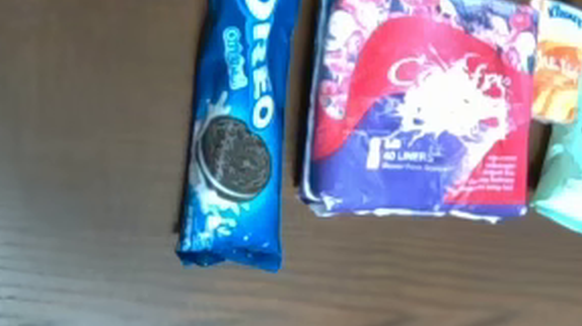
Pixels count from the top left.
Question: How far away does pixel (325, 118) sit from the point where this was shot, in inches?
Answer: It's roughly 13.5 inches from the lens.

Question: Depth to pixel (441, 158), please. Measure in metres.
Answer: Somewhere near 0.357 metres.

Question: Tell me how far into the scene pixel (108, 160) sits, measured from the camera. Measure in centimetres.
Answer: 34.9 centimetres or so.

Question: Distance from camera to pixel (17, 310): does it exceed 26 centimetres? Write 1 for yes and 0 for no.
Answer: 1

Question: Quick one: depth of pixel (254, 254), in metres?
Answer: It's 0.365 metres away.

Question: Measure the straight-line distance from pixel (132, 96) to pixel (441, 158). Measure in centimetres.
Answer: Looks like 16.8 centimetres.

